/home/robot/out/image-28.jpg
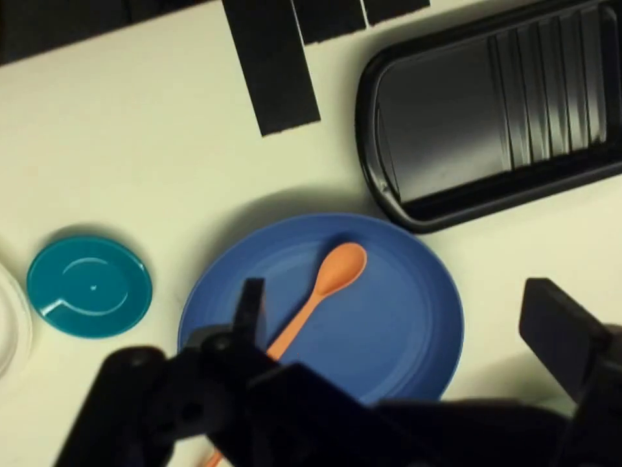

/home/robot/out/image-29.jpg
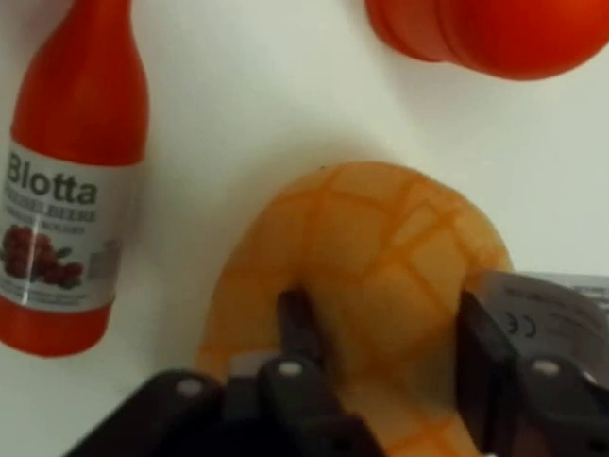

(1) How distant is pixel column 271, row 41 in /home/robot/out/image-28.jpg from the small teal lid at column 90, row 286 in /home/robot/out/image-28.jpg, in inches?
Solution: I get 9.8 in.
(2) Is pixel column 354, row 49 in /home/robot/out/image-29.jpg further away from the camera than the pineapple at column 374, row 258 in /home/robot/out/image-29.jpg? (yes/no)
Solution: yes
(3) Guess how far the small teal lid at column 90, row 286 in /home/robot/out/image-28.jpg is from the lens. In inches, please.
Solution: I'd estimate 15.6 in.
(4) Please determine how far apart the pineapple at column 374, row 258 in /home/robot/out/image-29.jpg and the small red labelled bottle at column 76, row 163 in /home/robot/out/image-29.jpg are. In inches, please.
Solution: Estimated: 2.8 in.
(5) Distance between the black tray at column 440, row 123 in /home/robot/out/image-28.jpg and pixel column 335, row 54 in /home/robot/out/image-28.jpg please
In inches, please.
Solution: They're about 4.1 in apart.
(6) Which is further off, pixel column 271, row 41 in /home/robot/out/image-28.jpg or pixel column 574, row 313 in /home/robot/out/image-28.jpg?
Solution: Pixel column 271, row 41 in /home/robot/out/image-28.jpg, it's more distant.
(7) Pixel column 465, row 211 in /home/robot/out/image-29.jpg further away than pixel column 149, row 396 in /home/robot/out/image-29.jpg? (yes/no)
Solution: yes
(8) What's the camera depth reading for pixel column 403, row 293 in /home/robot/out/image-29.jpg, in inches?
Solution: It's about 6.1 in away.
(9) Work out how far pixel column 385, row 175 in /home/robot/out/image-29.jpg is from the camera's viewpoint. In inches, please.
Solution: Looks like 7.1 in.
